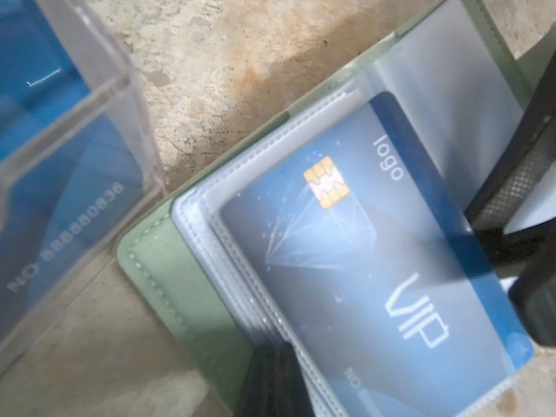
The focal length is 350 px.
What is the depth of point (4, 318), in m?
0.068
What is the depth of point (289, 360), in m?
0.084
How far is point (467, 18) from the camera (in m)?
0.112
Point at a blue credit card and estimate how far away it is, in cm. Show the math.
Pixel: (350, 230)
Opposite edges: (301, 148), (467, 407)
Span in the image = √((467 - 301)² + (407 - 148)²) = 308 px
Real span ≈ 8.4 cm
Depth = focal length · real span / span in the image = 350 · 8.4 / 308 = 9.5 cm
